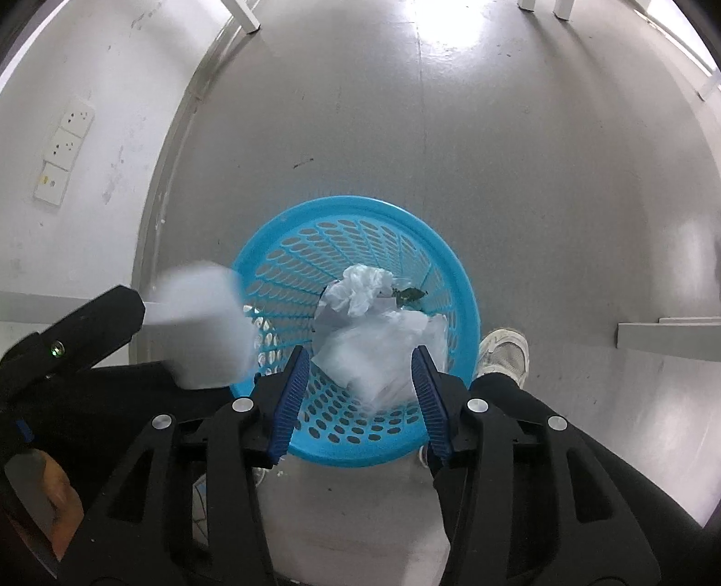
Tell me which of the point at (153,412) and the point at (266,174) sits nearer to the lens.
(A) the point at (266,174)
(B) the point at (153,412)
-> B
Which has more distance from the camera: the point at (467,421) or the point at (455,341)?
(A) the point at (467,421)
(B) the point at (455,341)
-> B
Find the depth of the point at (257,131).
(A) 586 millimeters
(B) 211 millimeters
(C) 352 millimeters
-> A
What distance is the point at (275,97) from the camera at?
(A) 1103 millimeters
(B) 167 millimeters
(C) 587 millimeters
(D) 313 millimeters
-> C
Let me check the distance from the point at (319,185) to the point at (153,412).
(A) 2124 millimeters
(B) 487 millimeters
(C) 1018 millimeters
(D) 234 millimeters
-> B
Looking at this photo, what's the depth of the point at (319,185)?
(A) 345 millimeters
(B) 535 millimeters
-> B
In three-dimensional space, how far apart are the point at (275,97) and the point at (266,174)?
(A) 465 millimeters
(B) 253 millimeters
-> B
